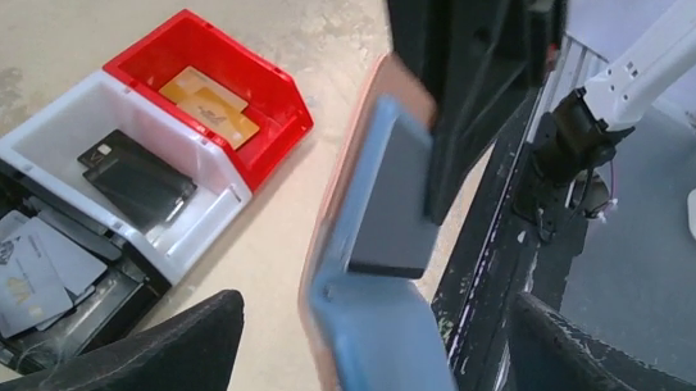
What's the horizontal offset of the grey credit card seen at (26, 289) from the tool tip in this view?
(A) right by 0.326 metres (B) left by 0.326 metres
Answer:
(B) left by 0.326 metres
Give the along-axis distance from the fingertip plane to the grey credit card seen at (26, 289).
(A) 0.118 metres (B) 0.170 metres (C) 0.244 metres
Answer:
(B) 0.170 metres
